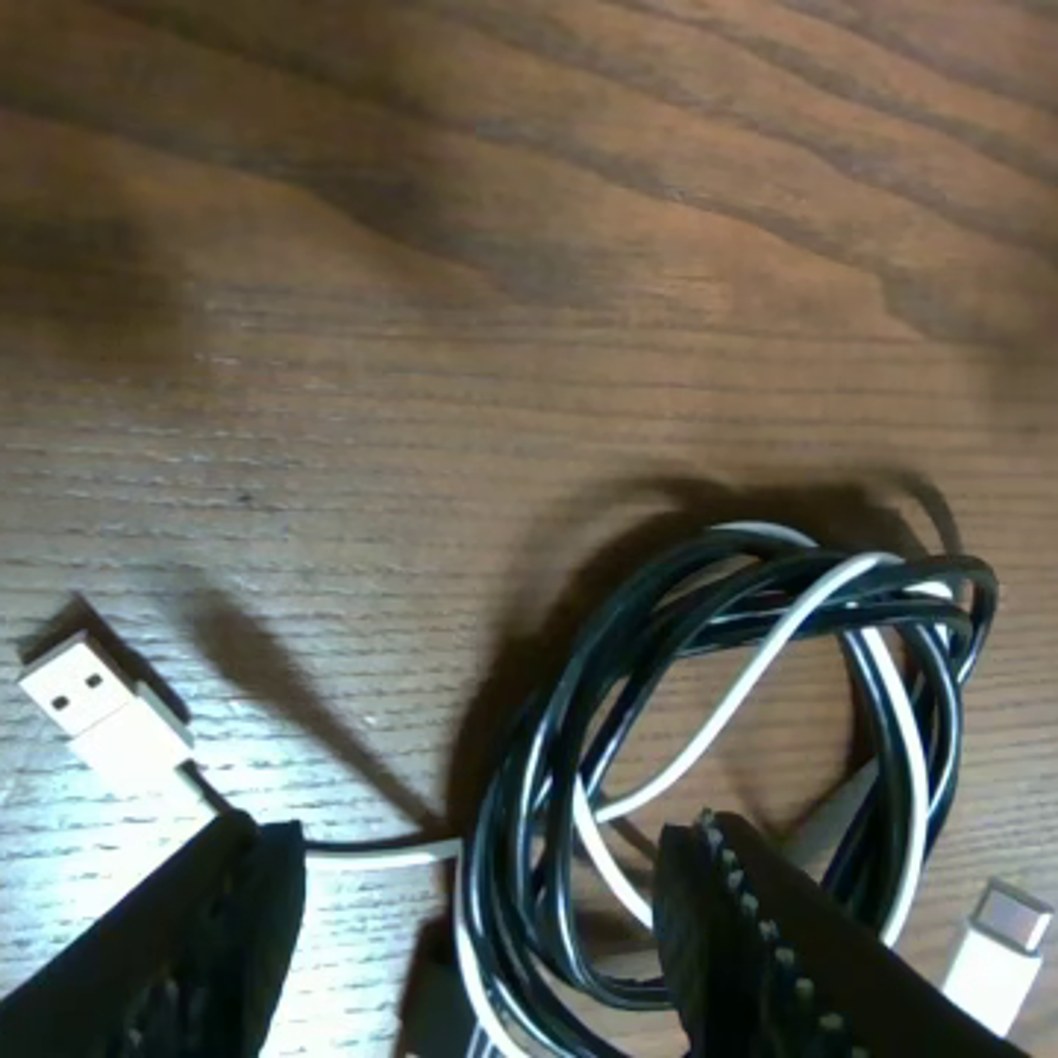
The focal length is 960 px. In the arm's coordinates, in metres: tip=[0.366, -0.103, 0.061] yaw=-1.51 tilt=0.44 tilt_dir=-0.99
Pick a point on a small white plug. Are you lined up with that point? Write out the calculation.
Small white plug: at (133, 739)
Where the gripper would land: (315, 637)
Offset right in the picture: about -0.030 m
Offset up in the picture: about -0.014 m
Picture right, in the arm's axes = (cos(yaw), sin(yaw)) = (cos(-1.51), sin(-1.51)) = (0.061, -0.998)
Picture up, in the arm's axes = (-sin(yaw), cos(yaw)) = (0.998, 0.061)
Move = offset right * picture right + offset up * picture up = -0.030 * (0.061, -0.998) + (-0.014) * (0.998, 0.061) = (-0.016, 0.029) m
New position = tip + move = (0.366, -0.103) + (-0.016, 0.029) = (0.350, -0.074) m
Length of the move = sqrt((-0.016)^2 + 0.029^2) = 0.033 m
Lined up (within 0.02 m)? 0.033 >= 0.02, so no
